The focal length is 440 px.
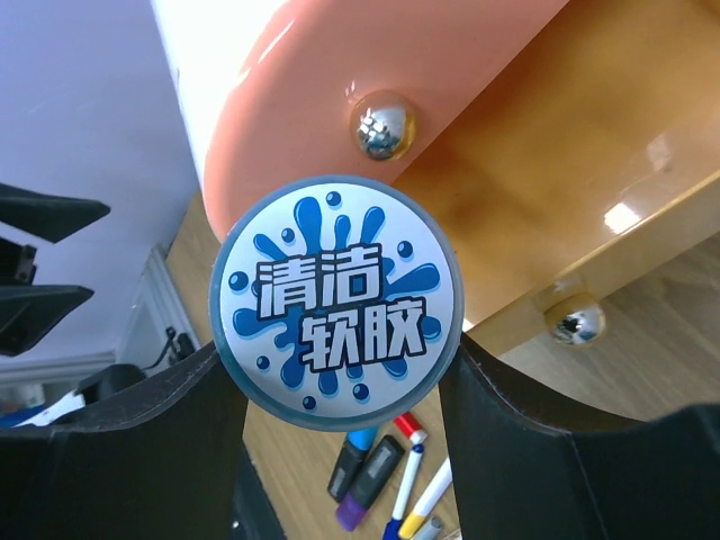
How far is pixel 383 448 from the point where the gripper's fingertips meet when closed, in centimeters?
28.5

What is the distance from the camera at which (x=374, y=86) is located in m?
0.14

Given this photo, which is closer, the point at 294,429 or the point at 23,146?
the point at 294,429

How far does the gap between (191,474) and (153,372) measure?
75.0 centimetres

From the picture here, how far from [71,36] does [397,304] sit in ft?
2.02

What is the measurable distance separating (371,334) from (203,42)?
0.12 metres

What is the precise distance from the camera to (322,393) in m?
0.10

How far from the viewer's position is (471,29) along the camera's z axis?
14.1cm

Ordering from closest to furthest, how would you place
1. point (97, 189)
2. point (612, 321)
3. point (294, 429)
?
1. point (612, 321)
2. point (294, 429)
3. point (97, 189)

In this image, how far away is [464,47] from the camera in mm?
145

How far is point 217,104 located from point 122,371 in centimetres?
53.3

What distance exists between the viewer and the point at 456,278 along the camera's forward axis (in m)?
0.11

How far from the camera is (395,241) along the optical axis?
10.7 cm

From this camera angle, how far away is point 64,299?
30.2 centimetres

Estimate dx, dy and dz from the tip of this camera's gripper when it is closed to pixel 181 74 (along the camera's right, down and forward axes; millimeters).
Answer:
(-65, -98, 24)

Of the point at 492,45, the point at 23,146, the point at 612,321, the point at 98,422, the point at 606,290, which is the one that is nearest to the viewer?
the point at 98,422

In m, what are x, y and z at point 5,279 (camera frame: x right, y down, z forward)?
(-0.274, 0.005, 0.334)

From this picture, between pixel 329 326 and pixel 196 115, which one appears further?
pixel 196 115

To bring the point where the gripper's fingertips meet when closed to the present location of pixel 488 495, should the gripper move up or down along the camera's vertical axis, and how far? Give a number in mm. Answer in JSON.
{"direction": "down", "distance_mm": 24}

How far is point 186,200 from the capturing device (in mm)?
758

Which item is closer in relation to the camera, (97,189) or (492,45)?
(492,45)

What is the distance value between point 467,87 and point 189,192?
684 millimetres

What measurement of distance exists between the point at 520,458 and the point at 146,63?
26.59 inches

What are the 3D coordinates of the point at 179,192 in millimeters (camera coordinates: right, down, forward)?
(-309, -134, 741)

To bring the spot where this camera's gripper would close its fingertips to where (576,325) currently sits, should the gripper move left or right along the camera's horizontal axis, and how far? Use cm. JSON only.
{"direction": "right", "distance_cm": 8.9}

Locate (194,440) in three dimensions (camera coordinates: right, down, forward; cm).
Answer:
(-3.6, 3.5, 9.2)

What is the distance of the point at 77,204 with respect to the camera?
33.6cm
